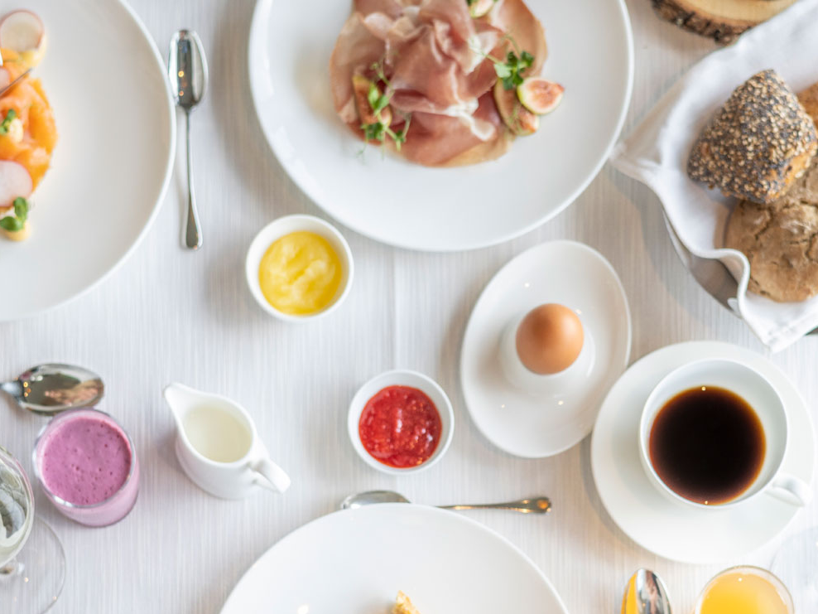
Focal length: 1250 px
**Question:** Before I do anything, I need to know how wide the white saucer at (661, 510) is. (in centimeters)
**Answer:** Around 15.4 cm across.

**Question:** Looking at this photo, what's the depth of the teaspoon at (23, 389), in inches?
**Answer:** Approximately 33.5 in.

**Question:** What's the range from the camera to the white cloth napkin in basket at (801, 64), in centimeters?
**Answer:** 87.4 cm, roughly.

